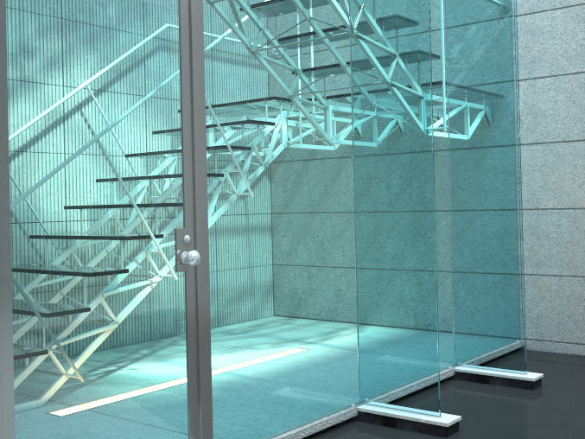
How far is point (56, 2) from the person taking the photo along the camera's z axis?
7.00 ft

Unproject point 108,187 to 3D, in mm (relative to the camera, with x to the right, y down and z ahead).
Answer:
(-555, -95, 2281)

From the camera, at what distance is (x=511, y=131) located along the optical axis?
391 cm

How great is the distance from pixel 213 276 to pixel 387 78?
1.21 metres

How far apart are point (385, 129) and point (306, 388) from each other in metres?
1.12

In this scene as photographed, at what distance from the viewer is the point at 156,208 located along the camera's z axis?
244cm

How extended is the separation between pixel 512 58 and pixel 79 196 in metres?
2.53

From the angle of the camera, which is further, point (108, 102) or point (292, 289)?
point (292, 289)

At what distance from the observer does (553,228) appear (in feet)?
15.6

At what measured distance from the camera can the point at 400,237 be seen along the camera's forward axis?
324cm

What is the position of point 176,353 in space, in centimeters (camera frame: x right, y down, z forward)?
(-38, 44, 251)

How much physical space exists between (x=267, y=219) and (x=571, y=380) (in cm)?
207

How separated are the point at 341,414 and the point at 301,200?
3.01ft

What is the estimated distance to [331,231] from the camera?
3225 millimetres

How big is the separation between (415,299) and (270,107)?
1006mm

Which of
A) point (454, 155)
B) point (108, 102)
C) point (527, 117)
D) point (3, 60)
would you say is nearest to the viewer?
point (3, 60)

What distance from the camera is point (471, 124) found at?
4.04 m

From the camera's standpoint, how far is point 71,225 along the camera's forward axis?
85.5 inches

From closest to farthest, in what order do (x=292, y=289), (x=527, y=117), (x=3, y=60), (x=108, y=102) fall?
(x=3, y=60) < (x=108, y=102) < (x=292, y=289) < (x=527, y=117)

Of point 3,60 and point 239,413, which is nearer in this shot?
point 3,60

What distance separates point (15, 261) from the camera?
202cm

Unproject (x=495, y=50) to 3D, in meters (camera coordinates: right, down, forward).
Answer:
(1.03, -0.86, 3.95)

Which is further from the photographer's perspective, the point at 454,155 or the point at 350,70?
the point at 454,155
